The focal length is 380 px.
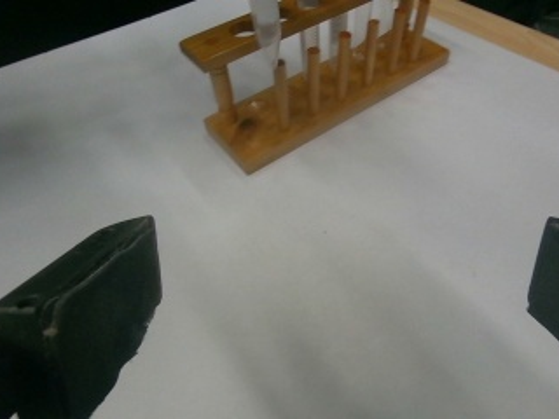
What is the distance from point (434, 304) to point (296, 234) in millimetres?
99

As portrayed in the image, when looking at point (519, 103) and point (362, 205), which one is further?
point (519, 103)

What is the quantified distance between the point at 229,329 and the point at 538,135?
28.7 centimetres

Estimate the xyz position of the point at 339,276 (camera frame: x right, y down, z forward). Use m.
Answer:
(0.039, 0.043, 0.239)

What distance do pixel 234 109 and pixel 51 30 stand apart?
330 mm

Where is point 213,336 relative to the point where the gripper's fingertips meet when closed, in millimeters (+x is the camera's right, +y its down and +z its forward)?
(-54, 67, 112)

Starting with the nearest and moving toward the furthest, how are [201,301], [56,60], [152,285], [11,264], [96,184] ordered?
[152,285] → [201,301] → [11,264] → [96,184] → [56,60]

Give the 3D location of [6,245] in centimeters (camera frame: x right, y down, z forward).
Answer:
(-19.2, 2.5, 27.9)

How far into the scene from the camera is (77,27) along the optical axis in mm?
496

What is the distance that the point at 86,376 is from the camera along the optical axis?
0.07m

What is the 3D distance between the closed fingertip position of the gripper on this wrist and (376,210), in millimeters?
166

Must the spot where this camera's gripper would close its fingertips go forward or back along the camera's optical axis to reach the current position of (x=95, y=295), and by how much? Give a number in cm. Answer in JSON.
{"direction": "back", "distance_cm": 4.5}

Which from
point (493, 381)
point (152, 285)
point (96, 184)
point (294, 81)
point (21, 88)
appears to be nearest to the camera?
point (152, 285)

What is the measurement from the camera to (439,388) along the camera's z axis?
19.4 cm

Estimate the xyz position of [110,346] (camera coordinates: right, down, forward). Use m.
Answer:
(-0.031, 0.025, 0.071)

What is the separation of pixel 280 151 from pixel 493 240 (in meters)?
0.17

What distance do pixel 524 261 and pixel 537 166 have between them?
0.09 m

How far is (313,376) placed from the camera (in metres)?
0.20

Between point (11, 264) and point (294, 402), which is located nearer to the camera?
point (294, 402)

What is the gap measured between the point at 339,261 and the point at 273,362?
0.07 m

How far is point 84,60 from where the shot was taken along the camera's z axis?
16.78 inches

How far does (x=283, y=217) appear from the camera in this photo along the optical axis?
0.892 ft

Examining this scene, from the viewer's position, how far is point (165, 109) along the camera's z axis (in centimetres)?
36.2

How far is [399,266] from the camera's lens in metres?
0.24

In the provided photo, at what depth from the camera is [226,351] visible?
0.713 ft

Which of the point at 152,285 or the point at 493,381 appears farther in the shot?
the point at 493,381

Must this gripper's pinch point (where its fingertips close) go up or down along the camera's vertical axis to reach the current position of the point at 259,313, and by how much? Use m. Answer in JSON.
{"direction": "down", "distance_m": 0.056}
